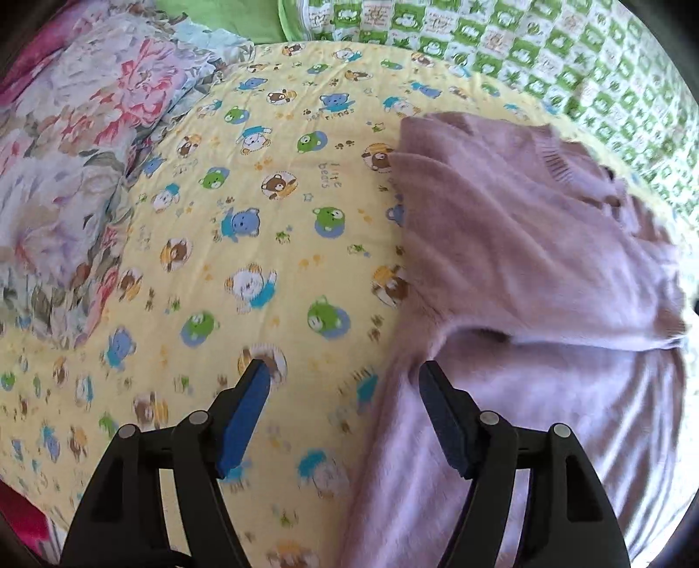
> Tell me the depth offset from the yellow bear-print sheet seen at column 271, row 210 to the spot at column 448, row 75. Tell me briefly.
By about 1.6 in.
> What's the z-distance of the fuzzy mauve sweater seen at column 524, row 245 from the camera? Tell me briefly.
Close to 5.8 in.
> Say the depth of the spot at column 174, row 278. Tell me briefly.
6.7 in or so.
